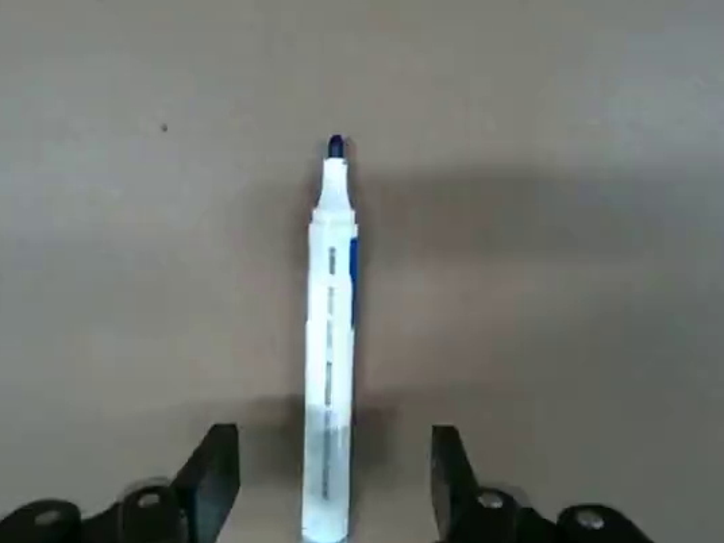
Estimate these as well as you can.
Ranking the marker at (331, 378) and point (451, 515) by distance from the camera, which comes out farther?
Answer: marker at (331, 378)
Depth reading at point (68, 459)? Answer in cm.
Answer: 17.0
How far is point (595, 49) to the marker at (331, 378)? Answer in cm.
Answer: 12.7
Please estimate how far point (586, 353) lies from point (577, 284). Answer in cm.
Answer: 2.3
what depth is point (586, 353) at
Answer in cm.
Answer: 16.8
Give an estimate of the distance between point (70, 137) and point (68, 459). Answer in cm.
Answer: 10.3
